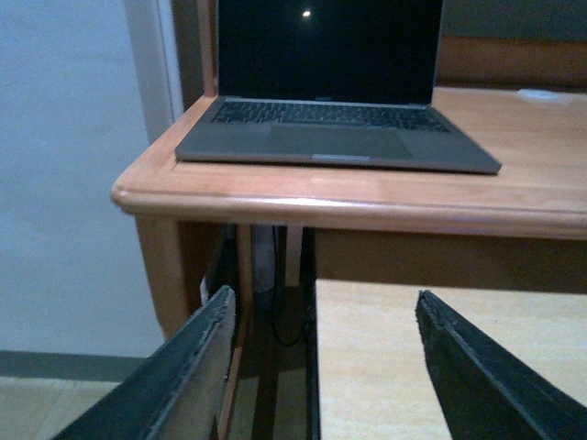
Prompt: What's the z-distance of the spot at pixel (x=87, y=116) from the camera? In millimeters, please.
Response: 566 mm

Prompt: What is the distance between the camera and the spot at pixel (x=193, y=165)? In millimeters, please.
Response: 332 mm

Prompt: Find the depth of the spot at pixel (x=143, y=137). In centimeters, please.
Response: 58.6 cm

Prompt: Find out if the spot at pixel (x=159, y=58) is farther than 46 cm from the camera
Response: Yes

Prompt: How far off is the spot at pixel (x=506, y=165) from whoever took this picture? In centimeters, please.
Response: 35.9 cm

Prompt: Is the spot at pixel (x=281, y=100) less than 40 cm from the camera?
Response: No

